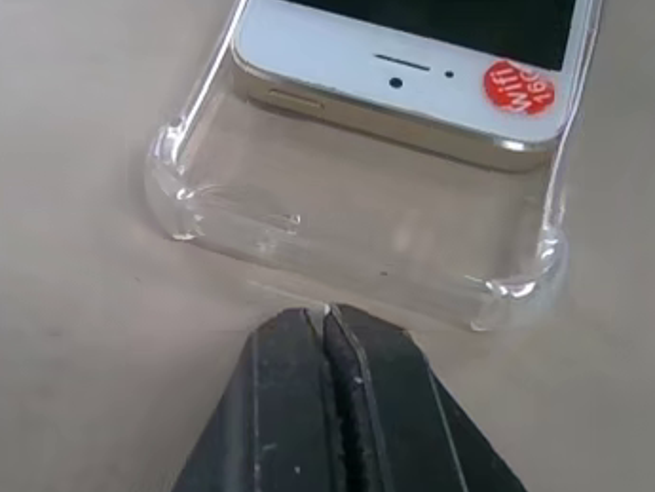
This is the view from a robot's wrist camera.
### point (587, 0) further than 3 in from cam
Yes.

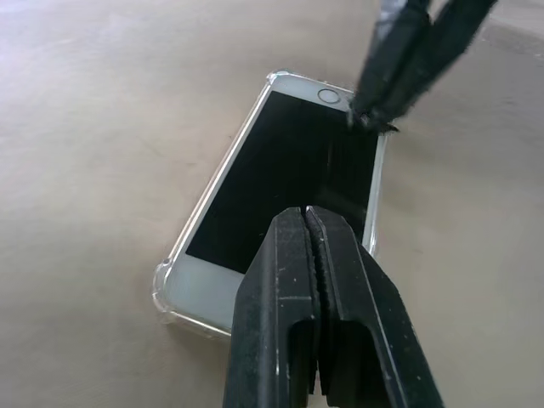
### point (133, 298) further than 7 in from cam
No.

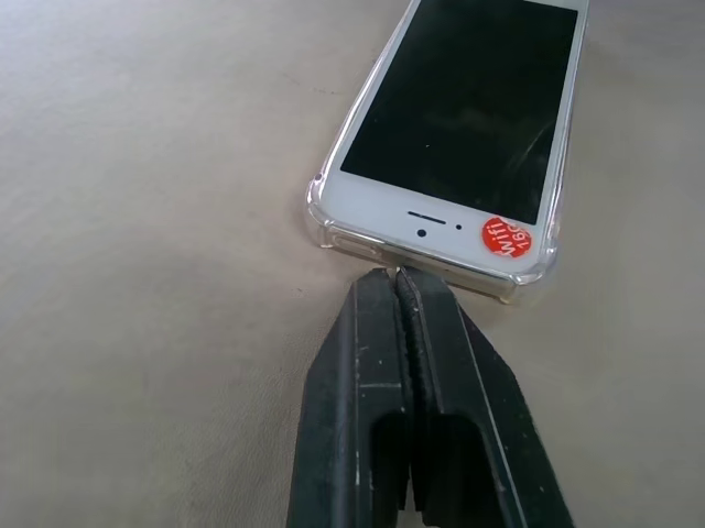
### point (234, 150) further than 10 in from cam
No.

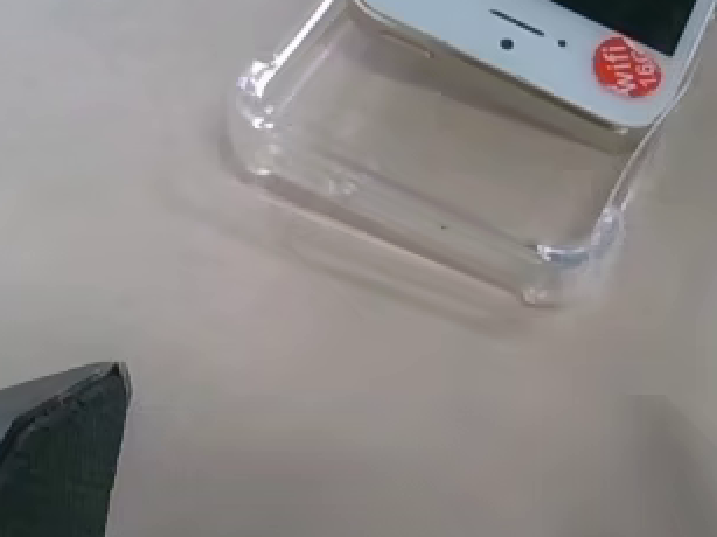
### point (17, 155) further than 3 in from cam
Yes.

